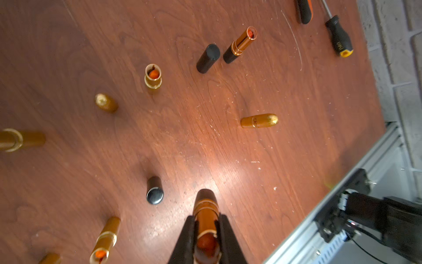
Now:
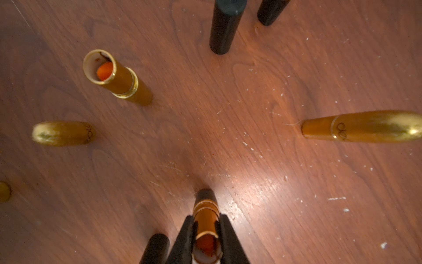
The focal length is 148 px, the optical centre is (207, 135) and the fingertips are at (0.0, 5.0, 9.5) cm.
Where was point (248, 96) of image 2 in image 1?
[215, 99]
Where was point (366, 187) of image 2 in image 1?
[269, 157]
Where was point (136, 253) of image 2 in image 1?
[138, 189]
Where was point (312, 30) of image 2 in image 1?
[249, 71]
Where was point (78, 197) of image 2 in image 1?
[100, 148]
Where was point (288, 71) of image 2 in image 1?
[236, 90]
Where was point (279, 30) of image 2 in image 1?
[233, 67]
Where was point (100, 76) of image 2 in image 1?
[152, 76]
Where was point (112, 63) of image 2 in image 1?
[159, 71]
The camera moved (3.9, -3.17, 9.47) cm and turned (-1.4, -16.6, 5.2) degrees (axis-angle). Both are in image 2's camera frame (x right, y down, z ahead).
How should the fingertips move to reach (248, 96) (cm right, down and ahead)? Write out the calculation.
In image 1: (215, 99)
Lens distortion: small
Without the rotation = (215, 99) rotated by (1.4, 16.6, -5.2) degrees = (256, 90)
Disparity in x = 256 - 248 = 8 px, too small to triangulate
Depth by eye ~ 14.2 cm
Right of the camera ~ 3.9 cm
Down from the camera ~ -3.5 cm
From the fingertips = (right, down, depth) - fingertips = (3.9, -3.5, 14.2) - (0.0, 5.0, 9.5) = (3.9, -8.5, 4.7) cm
Is that point where the fingertips would close? no
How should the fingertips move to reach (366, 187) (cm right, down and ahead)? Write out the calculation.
In image 1: (269, 157)
Lens distortion: small
Without the rotation = (269, 157) rotated by (1.4, 16.6, -5.2) degrees = (330, 148)
Disparity in y = 148 - 187 = -39 px
Pixels from centre = 148 - 135 = 13 px
Depth = (focal length * move down - pixels from centre * move ahead) / disparity = (148 * (-3.17) - 13 * 9.47) / (-39) = (-469.16 - 123.11) / (-39) = -592.27 / (-39) = 15.2 cm
Right of the camera ~ 16.4 cm
Down from the camera ~ 5.0 cm
From the fingertips = (right, down, depth) - fingertips = (16.4, 5.0, 15.2) - (0.0, 5.0, 9.5) = (16.4, 0.0, 5.7) cm
Is that point where the fingertips would close? no
